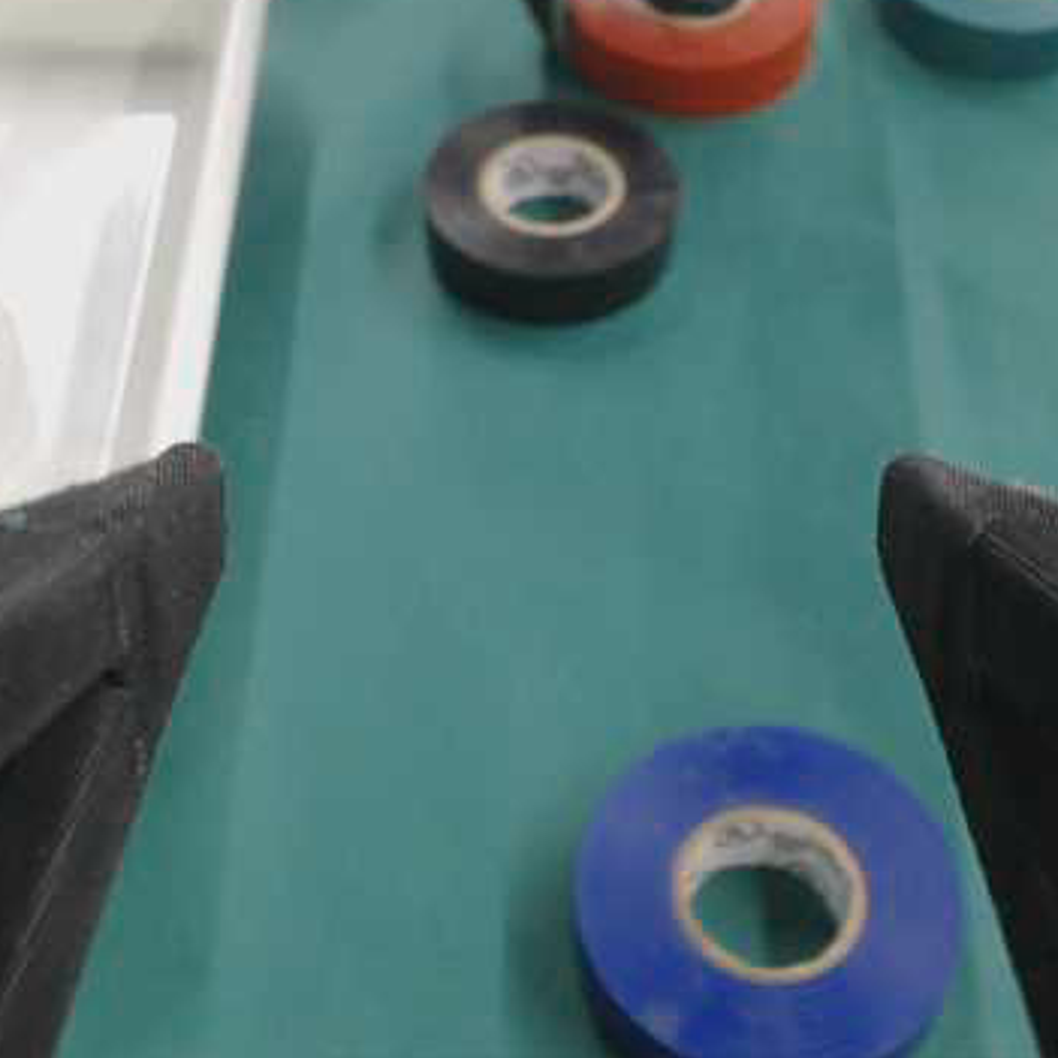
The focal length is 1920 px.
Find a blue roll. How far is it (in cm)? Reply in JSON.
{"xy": [727, 797], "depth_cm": 38.5}
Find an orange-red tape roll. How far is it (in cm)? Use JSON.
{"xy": [727, 61], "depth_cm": 53.3}
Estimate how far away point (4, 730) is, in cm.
11.6
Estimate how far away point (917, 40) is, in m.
0.56
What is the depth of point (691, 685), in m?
0.42
